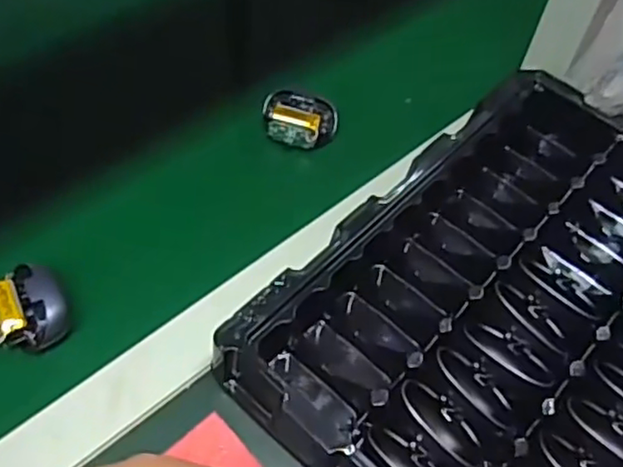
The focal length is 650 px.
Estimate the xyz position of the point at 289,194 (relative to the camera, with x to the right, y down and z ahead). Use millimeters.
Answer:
(-24, -43, 724)

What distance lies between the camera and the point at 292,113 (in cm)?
50.0

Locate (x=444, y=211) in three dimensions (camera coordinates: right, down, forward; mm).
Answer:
(96, -15, 472)

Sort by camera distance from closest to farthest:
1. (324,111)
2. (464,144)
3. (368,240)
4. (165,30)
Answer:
1. (368,240)
2. (464,144)
3. (324,111)
4. (165,30)

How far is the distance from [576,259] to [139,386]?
29.9 cm

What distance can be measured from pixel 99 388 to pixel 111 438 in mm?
30

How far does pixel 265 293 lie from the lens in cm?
38.4

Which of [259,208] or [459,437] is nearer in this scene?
[459,437]

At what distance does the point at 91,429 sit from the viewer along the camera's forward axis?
1.195 ft

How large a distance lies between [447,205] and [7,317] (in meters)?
0.302

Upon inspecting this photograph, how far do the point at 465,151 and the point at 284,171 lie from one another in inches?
11.58

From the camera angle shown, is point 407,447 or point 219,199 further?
point 219,199

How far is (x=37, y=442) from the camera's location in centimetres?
35.9

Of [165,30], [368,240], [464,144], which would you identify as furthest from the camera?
[165,30]

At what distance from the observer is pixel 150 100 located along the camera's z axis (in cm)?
64.4

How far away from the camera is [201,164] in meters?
0.666

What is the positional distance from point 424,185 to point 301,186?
30.3 cm

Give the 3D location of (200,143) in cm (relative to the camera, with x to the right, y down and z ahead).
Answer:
(-11.4, -9.2, 67.5)

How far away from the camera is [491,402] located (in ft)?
1.249

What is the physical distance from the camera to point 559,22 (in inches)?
20.29

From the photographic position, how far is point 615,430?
369 millimetres

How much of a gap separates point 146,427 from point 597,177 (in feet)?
1.144

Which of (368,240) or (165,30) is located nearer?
(368,240)
